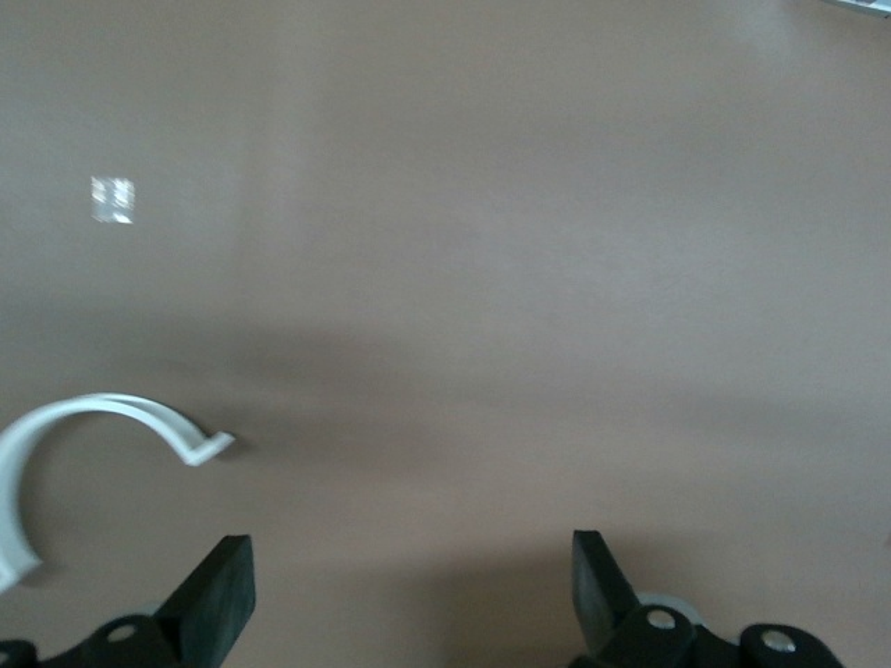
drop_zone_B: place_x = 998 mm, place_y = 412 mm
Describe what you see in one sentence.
Two black gripper fingers reach in from the bottom of the view over a plain beige-grey surface, with a curved white piece at the left and a small shiny square patch at the upper left.
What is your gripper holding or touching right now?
Nothing, it's empty.
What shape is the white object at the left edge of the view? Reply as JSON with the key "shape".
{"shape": "curved arc"}
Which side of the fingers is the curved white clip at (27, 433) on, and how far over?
Maybe 294 mm to the left.
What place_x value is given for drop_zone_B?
The place_x value for drop_zone_B is 998 mm.
